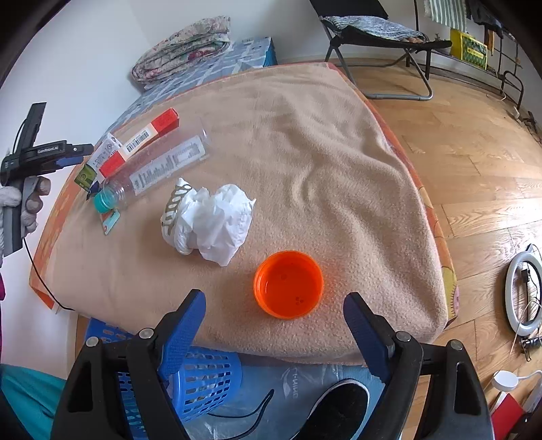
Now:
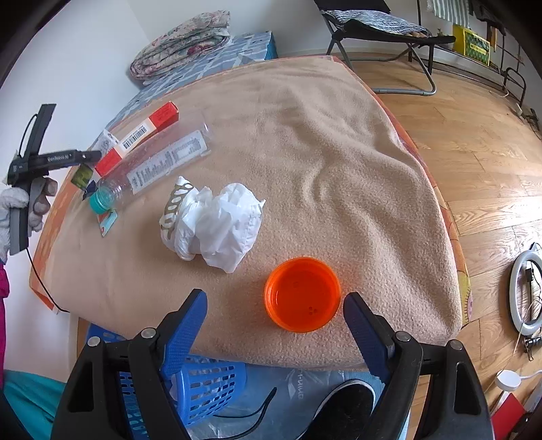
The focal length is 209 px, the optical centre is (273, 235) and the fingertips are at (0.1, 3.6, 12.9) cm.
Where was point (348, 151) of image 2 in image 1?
[336, 154]
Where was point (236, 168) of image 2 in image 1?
[232, 172]
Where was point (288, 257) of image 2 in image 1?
[277, 251]
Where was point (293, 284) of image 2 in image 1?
[282, 276]
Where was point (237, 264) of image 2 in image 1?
[230, 257]
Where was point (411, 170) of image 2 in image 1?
[395, 171]
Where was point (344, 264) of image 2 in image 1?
[329, 258]
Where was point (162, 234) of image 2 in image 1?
[163, 230]
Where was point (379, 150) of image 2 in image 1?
[366, 153]
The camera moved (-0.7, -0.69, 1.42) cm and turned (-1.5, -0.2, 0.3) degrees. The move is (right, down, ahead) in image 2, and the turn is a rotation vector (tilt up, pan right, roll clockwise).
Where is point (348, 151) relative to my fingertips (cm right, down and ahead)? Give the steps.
Match in image 1: (336, 154)
Lens distortion: too large to triangulate
Depth: about 17.4 cm
Right of the camera: about 7.0 cm
Down from the camera: about -7.8 cm
Offset = (right, down, depth) - fingertips = (7.0, -7.8, 17.4) - (0.1, 3.6, 12.9) = (6.9, -11.4, 4.5) cm
Between the fingers? no
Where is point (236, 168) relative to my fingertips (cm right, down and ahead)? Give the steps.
Match in image 1: (232, 172)
Lens distortion: small
Without the rotation = (232, 172) rotated by (1.5, 0.2, -0.3) degrees = (232, 166)
Disparity in x = 232 - 236 = -4 px, too small to triangulate
Depth: about 20.0 cm
Right of the camera: about -3.7 cm
Down from the camera: about -6.7 cm
Offset = (right, down, depth) - fingertips = (-3.7, -6.7, 20.0) - (0.1, 3.6, 12.9) = (-3.8, -10.3, 7.1) cm
Between the fingers? no
